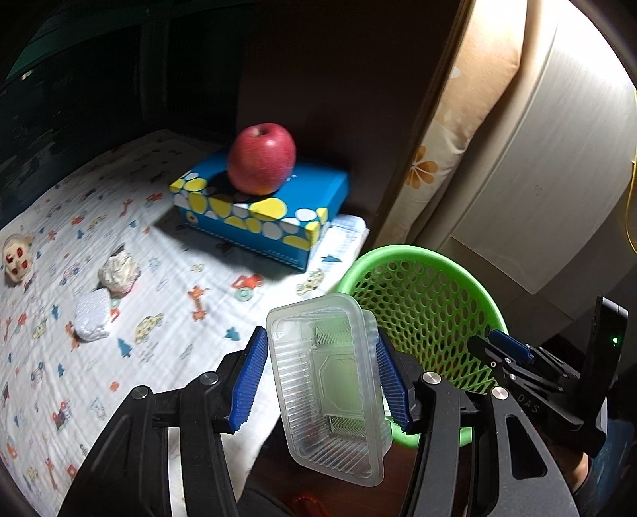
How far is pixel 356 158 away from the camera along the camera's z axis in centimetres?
34.4

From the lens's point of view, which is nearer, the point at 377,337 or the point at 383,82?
the point at 377,337

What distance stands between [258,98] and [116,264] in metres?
0.334

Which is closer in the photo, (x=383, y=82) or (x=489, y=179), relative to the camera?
(x=383, y=82)

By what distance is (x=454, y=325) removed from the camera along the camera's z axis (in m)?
0.362

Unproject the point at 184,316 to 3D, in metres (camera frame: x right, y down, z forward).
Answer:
(-0.165, 0.056, 0.267)

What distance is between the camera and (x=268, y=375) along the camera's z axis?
0.790 ft

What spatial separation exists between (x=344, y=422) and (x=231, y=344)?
18.1 centimetres

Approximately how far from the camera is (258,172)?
0.818 ft

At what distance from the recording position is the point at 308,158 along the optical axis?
1.202ft

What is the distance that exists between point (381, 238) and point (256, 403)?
72.3 centimetres

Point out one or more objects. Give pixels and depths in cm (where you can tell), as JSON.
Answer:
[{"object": "crumpled tissue", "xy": [120, 271], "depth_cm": 23.8}, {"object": "blue tissue box", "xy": [259, 211], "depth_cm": 27.2}, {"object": "clear plastic tray", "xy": [329, 386]}, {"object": "green mesh basket", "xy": [422, 302]}, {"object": "white wad", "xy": [94, 316]}, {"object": "apple", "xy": [262, 159], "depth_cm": 24.3}]

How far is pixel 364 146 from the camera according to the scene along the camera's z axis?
1.066 feet

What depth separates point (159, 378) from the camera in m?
0.215

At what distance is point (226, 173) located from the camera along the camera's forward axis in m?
0.314

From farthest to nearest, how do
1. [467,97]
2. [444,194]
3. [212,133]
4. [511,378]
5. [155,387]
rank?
[444,194] > [212,133] > [467,97] > [155,387] > [511,378]

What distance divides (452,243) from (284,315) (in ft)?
2.069

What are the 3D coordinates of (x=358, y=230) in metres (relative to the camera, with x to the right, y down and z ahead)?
(0.066, -0.065, 0.388)
